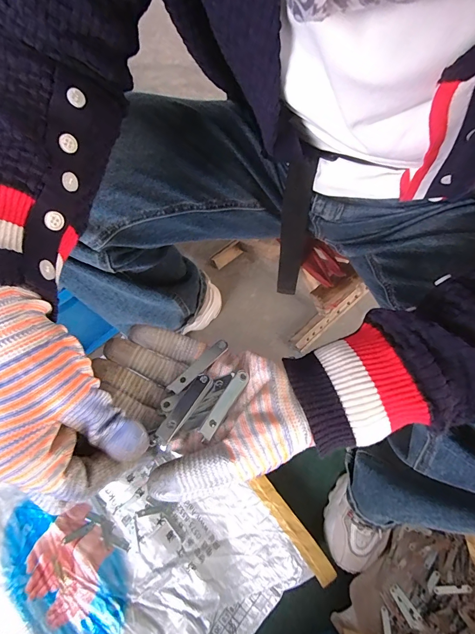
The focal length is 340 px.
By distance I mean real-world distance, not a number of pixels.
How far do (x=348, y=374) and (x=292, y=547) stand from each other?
0.474 metres

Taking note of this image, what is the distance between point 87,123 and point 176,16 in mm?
89

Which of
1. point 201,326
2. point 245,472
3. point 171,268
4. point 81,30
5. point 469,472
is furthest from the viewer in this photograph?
point 201,326

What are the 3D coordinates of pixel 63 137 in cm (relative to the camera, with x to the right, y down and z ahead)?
(-11.2, -11.5, 22.1)

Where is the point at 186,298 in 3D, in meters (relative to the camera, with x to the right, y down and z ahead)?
(-0.079, -0.028, 0.533)

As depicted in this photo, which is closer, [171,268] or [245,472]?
[245,472]

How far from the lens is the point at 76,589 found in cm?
54.9

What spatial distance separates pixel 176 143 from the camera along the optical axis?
344 millimetres

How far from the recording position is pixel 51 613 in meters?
0.537

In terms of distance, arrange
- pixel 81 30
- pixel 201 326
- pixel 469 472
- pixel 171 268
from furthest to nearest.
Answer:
pixel 201 326
pixel 171 268
pixel 469 472
pixel 81 30

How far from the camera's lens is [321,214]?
0.391m

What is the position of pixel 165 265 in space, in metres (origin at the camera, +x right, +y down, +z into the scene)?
(-0.104, -0.074, 0.495)

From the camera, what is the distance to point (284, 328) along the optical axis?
72.4cm

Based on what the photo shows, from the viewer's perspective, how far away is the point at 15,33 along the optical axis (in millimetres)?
212

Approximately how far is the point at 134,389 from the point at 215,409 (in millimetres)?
55

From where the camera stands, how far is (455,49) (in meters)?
0.148

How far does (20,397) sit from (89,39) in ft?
0.728

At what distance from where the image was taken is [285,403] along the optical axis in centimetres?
20.7

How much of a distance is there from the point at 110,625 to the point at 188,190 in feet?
2.148

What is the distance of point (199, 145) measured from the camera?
0.359m

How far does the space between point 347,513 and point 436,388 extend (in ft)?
1.466

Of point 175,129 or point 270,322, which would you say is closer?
point 175,129
